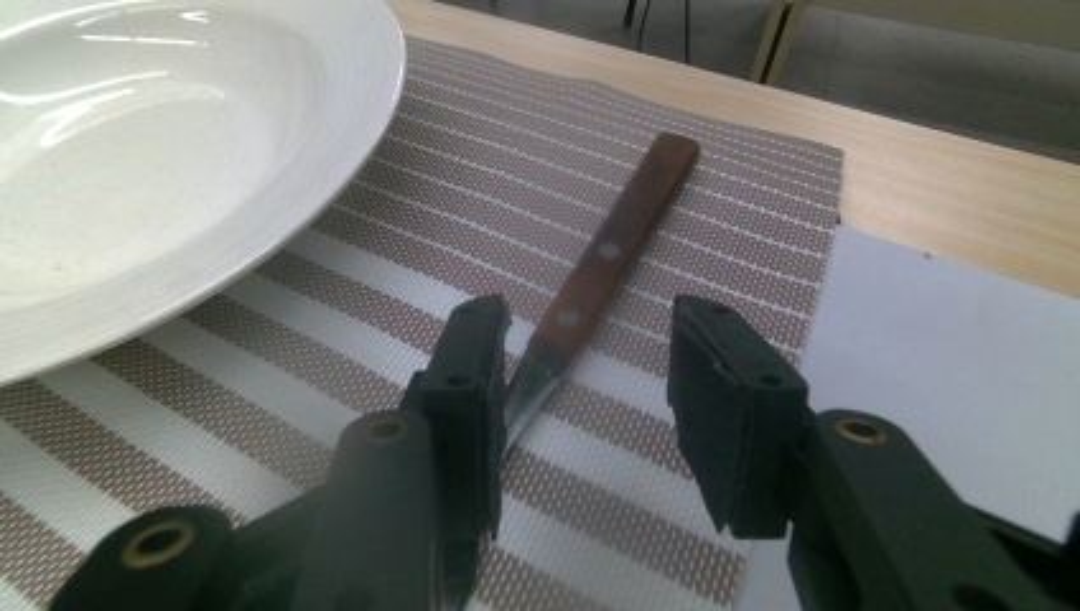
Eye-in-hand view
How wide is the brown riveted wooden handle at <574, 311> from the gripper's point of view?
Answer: about 1.4 centimetres
